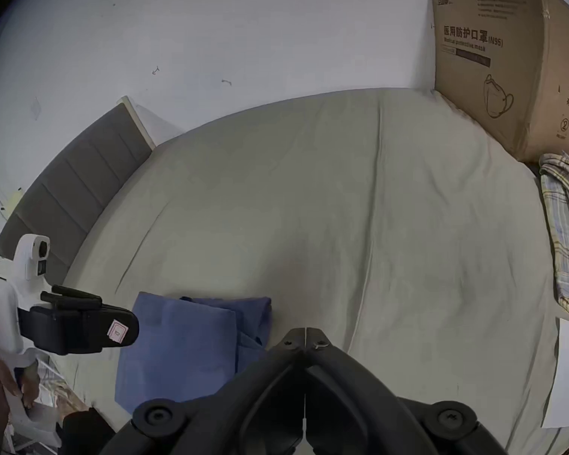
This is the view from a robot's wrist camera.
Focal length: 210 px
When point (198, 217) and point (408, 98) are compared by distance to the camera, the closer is point (198, 217).
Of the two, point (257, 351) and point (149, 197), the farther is point (149, 197).
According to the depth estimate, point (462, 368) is 0.134 m from the camera.
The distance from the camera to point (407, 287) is 0.216 m.
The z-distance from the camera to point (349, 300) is 0.229 m.
